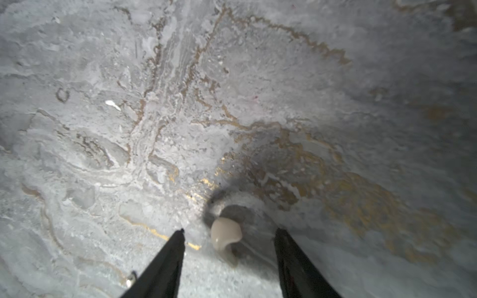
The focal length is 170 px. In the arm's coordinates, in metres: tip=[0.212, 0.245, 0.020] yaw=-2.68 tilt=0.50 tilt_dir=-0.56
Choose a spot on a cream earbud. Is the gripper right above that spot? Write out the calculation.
Cream earbud: pixel (224, 236)
Spot straight below the gripper: (228, 239)
Gap right in the picture ~ -0.001 m
Gap up in the picture ~ 0.002 m
Picture right, in the arm's axes = (cos(yaw), sin(yaw)) = (cos(-2.68), sin(-2.68)) = (-0.895, -0.445)
Picture up, in the arm's axes = (-sin(yaw), cos(yaw)) = (0.445, -0.895)
Move = gap right * picture right + gap up * picture up = -0.001 * (-0.895, -0.445) + 0.002 * (0.445, -0.895) = (0.002, -0.001) m
Goal = tip + move = (0.212, 0.245) + (0.002, -0.001) = (0.214, 0.244) m
Length of the move = sqrt(0.002**2 + (-0.001)**2) = 0.002 m
Lined up (within 0.02 m)? 0.002 < 0.02, so yes
